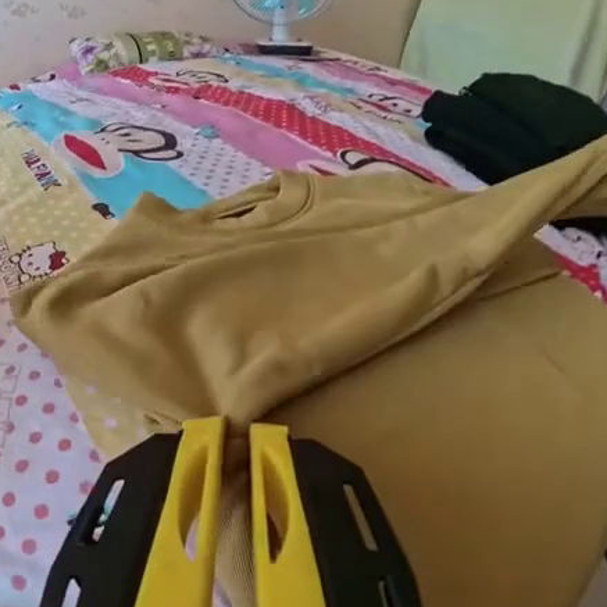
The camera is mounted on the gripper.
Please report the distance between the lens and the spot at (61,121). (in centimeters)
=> 68 centimeters
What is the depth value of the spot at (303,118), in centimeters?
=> 75 centimeters
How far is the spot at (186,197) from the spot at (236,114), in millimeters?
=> 376 millimeters
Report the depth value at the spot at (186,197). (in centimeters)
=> 45 centimeters
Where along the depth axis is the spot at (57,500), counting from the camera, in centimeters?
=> 17 centimeters
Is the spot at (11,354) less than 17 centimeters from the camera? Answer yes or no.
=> No
